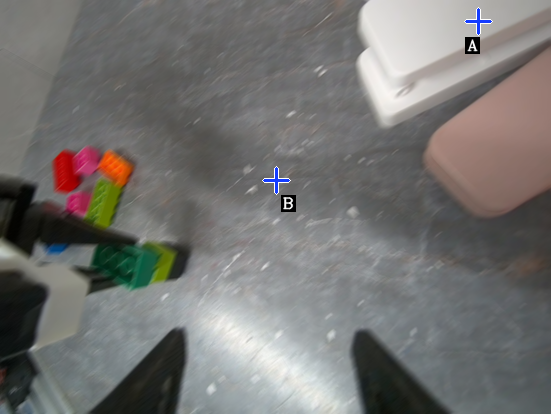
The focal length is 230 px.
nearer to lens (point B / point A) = point A
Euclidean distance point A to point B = 18.5 cm
